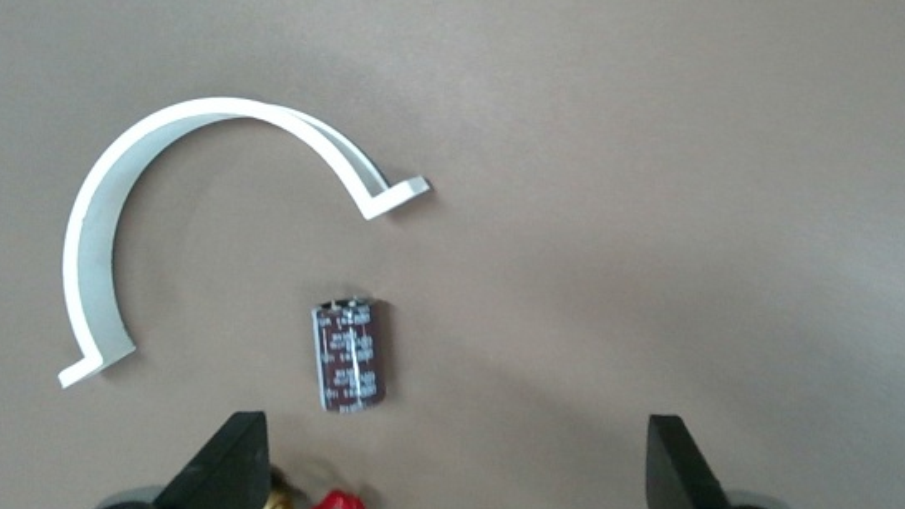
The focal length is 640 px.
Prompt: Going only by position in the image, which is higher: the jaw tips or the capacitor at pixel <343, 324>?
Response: The capacitor at pixel <343, 324>.

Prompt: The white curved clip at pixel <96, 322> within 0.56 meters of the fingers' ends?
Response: Yes.

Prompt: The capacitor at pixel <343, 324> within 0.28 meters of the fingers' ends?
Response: Yes.

